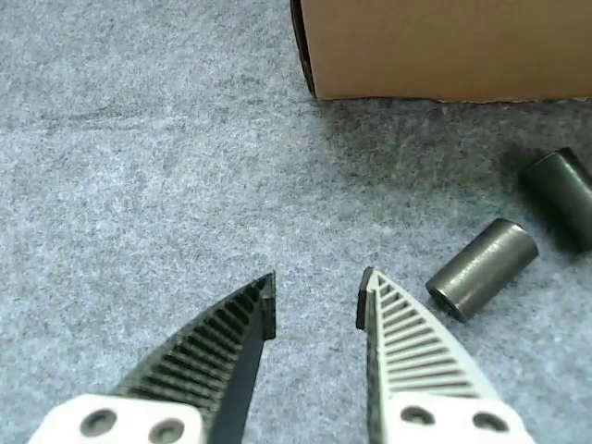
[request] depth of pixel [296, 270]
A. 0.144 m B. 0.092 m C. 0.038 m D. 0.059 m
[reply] A
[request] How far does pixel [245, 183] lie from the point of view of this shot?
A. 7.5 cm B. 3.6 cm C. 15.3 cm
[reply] C
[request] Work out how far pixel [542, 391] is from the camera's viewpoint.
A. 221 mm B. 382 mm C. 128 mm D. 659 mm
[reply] C
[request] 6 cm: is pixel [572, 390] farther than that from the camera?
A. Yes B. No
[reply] A
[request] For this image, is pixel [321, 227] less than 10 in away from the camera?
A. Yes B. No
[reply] A
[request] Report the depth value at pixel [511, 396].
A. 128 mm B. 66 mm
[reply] A
